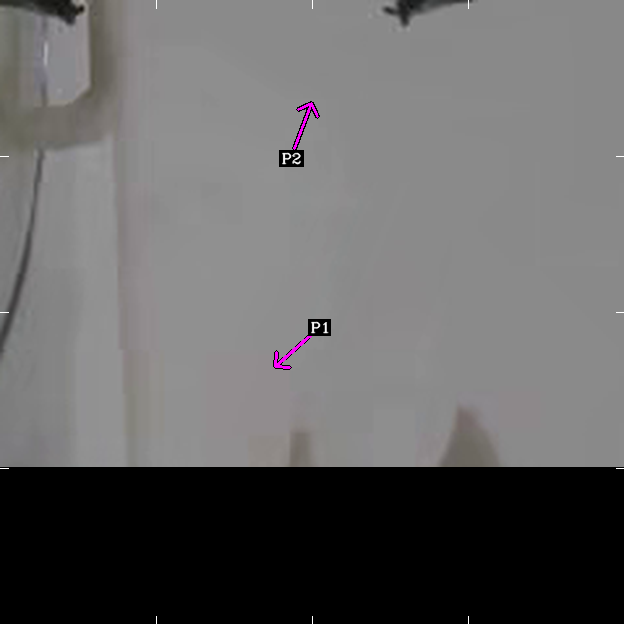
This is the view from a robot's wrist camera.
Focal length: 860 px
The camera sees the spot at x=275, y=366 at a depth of 606 millimeters.
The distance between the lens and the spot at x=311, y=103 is 573 millimeters.
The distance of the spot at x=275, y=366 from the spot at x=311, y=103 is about 185 millimeters.
